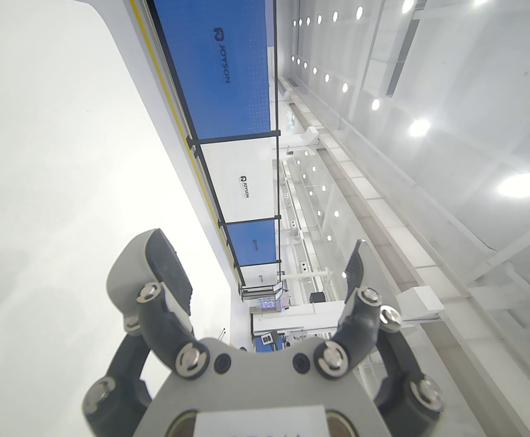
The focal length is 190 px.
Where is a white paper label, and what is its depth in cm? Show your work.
Location: (295, 421)
Opposite edges: (196, 421), (326, 421)
Span in the image = 326 - 196 = 130 px
Physical span ~ 3.3 cm
Depth = focal length * physical span / span in the image = 190 * 3.3 / 130 = 4.8 cm
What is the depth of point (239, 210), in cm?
276.2
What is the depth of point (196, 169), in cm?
227.0
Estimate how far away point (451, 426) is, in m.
2.365
